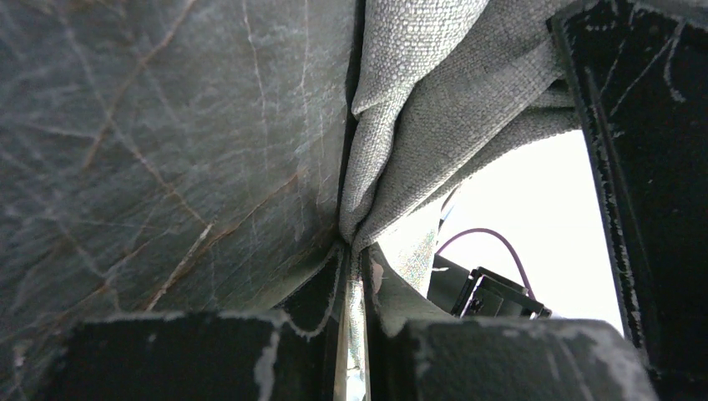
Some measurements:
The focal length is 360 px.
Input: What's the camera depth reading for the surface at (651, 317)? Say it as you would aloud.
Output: Seventy-nine millimetres.
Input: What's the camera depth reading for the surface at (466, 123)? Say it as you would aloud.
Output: Ninety-four millimetres.
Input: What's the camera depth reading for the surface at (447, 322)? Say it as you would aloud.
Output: Thirty-three millimetres.
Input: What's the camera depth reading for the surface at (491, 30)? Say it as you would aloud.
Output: Eighty-seven millimetres.
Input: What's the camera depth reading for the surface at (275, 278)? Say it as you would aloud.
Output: One hundred nine millimetres.
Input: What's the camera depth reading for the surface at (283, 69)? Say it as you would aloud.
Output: Sixty-nine millimetres.
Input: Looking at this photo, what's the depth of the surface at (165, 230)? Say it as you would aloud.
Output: Sixty millimetres.
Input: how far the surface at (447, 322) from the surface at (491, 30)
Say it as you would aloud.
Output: Seventy-nine millimetres.
